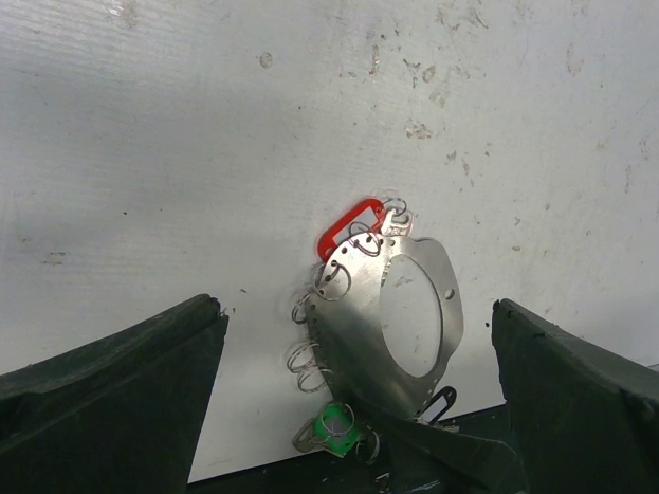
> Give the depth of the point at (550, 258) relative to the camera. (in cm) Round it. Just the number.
39
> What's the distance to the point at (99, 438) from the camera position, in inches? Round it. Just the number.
3
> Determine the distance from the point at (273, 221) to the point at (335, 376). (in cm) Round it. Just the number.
12
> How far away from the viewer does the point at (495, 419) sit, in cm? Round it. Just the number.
43
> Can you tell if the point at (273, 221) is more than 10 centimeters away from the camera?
Yes
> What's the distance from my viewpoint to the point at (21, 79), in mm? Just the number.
179
